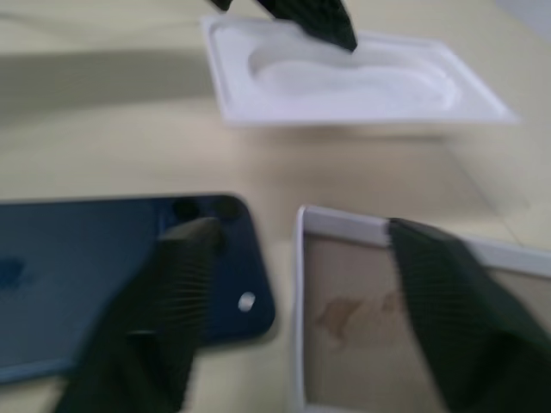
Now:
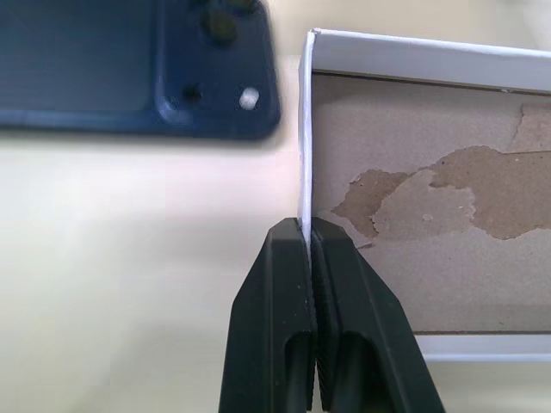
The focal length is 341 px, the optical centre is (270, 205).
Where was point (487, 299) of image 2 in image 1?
out of view
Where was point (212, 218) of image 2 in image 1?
out of view
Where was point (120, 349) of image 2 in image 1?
out of view
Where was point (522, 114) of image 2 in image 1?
hidden
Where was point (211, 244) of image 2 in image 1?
out of view
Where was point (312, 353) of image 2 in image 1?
on the gripper
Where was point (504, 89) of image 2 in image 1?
hidden
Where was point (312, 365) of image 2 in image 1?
on the gripper
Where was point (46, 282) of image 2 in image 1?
out of view
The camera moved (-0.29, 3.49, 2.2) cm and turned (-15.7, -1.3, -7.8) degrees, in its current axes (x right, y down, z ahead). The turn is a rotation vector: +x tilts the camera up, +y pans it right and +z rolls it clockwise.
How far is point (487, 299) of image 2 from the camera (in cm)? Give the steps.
Same point in image 1: out of view, so can't triangulate
Depth ≈ 10.8 cm
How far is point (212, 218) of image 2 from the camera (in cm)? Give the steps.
Same point in image 1: out of view, so can't triangulate
Depth ≈ 10.6 cm
